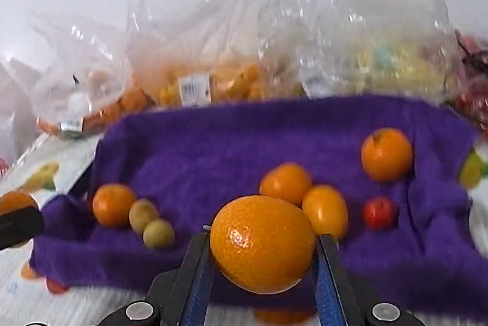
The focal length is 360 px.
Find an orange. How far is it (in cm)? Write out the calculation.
Location: (260, 235)
Opposite edges: (210, 236), (313, 253)
Span in pixels = √((313 - 210)² + (253 - 236)²) = 104 px
Real span ≈ 3.2 cm
Distance from the camera = focal length × real span / span in pixels = 360 × 3.2 / 104 = 11.1 cm
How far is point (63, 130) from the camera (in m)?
0.459
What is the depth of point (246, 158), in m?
0.358
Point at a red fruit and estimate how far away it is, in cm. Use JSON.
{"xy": [380, 212], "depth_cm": 24.4}
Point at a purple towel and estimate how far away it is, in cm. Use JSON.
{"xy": [199, 159], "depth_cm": 37.3}
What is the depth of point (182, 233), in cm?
28.8
